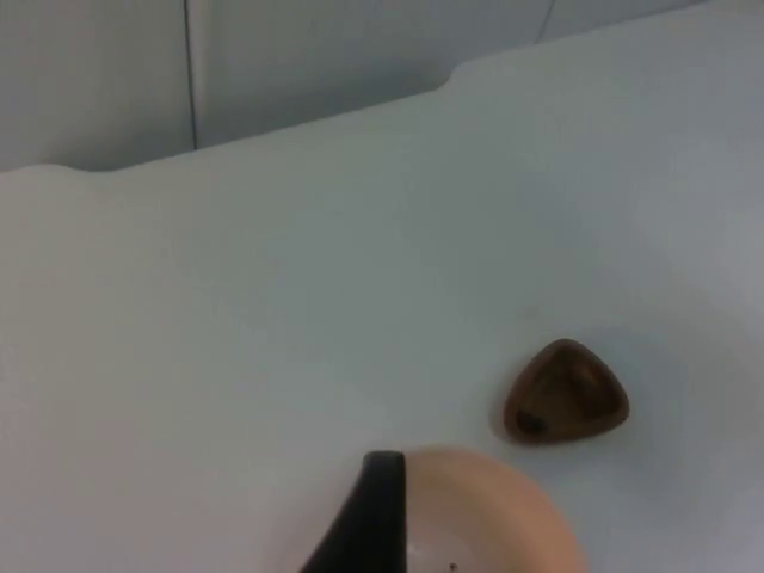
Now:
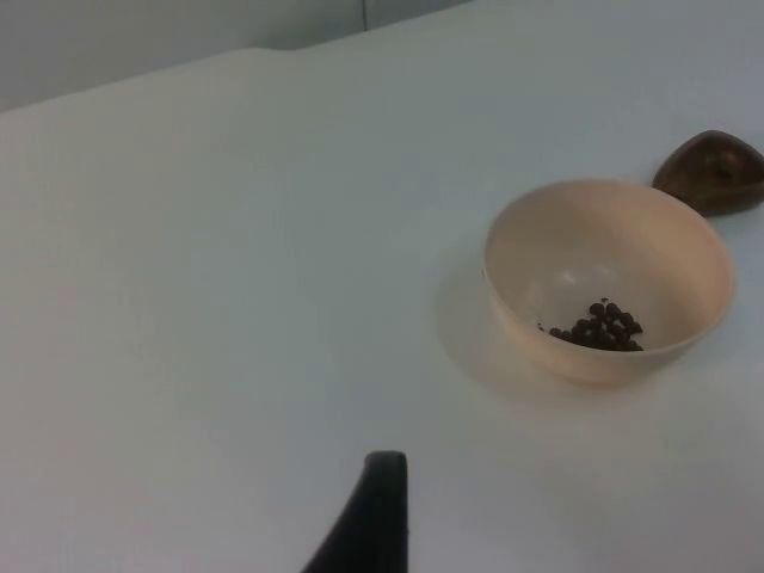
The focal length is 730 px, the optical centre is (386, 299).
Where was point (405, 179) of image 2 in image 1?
[235, 381]
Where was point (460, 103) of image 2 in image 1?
[303, 267]
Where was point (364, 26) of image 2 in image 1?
[194, 143]
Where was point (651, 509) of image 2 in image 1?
out of view
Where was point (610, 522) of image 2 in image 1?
out of view
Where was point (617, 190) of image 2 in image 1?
[474, 462]
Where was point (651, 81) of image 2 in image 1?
[506, 248]
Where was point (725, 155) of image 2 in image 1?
[579, 369]
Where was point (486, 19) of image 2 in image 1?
[336, 146]
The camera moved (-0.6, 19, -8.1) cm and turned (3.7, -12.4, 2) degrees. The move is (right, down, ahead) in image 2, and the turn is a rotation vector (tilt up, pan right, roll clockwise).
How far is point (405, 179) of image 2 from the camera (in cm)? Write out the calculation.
Same point in image 1: (235, 381)
Lens distortion: small
With the camera's turn undone = (235, 381) rotated by (-3.7, 12.4, -2) degrees = (398, 430)
Disparity in y = 430 - 179 = 251 px
Pixels from centre = 430 - 299 = 131 px
Depth = (focal length * move down - pixels from centre * move ahead) / disparity = (730 * 19 - 131 * (-8.1)) / 251 = (13870 - (-1061.1)) / 251 = 14931.1 / 251 = 59.5 cm
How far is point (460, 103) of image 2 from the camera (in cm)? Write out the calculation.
Same point in image 1: (303, 267)
Lens distortion: small
With the camera's turn undone = (303, 267) rotated by (-3.7, 12.4, -2) degrees = (461, 314)
Disparity in y = 314 - 103 = 211 px
Pixels from centre = 314 - 299 = 15 px
Depth = (focal length * move down - pixels from centre * move ahead) / disparity = (730 * 19 - 15 * (-8.1)) / 211 = (13870 - (-121.5)) / 211 = 13991.5 / 211 = 66.3 cm
